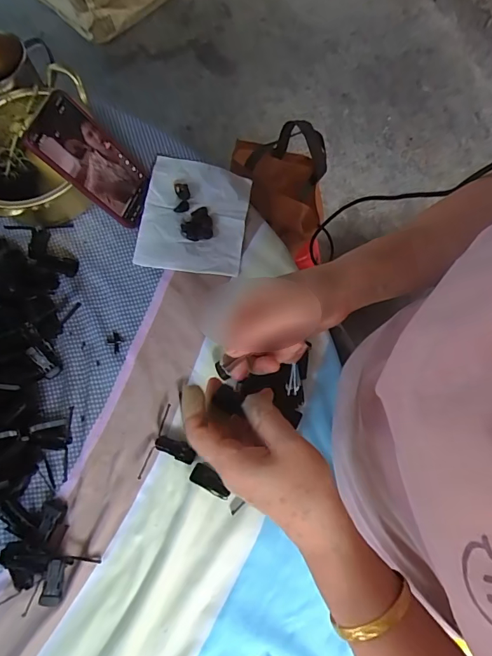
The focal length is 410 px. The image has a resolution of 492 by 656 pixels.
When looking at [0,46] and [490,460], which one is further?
[0,46]

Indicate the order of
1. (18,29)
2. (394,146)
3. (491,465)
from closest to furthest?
(491,465), (394,146), (18,29)

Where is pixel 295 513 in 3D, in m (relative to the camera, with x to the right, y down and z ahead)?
(0.030, 0.111, 0.247)

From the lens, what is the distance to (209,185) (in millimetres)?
568

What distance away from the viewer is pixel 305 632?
0.416m

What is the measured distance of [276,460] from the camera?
258mm

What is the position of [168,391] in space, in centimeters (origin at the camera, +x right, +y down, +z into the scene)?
(-9.2, 7.5, 48.7)

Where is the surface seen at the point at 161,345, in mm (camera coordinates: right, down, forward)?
(-104, 21, 505)

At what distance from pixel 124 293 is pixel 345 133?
135.9cm

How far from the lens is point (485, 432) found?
0.174m

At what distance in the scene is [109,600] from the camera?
1.394ft

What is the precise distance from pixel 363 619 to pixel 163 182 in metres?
0.526

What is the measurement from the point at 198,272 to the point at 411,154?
135.2cm

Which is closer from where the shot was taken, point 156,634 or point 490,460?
point 490,460

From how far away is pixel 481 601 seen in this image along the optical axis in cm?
16.5

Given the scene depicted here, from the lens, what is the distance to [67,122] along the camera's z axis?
469 mm

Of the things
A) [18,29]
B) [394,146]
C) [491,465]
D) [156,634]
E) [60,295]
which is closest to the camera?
[491,465]

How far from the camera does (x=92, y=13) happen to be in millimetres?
1743

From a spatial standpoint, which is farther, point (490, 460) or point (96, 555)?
point (96, 555)

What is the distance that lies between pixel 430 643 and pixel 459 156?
1.700 metres

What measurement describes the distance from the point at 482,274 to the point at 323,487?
0.499 feet

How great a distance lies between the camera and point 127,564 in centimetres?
43.5

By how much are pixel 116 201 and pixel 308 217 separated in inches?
19.22
